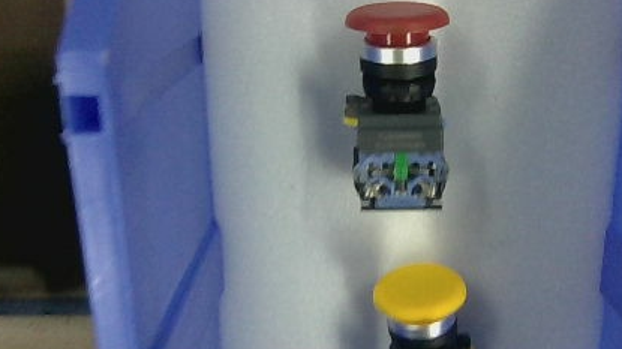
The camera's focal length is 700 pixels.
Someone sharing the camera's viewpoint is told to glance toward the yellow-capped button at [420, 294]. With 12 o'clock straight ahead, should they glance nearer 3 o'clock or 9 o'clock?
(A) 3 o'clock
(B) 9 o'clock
(A) 3 o'clock

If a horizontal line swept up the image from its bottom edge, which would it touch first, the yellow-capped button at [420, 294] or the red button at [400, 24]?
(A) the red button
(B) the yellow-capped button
(B) the yellow-capped button

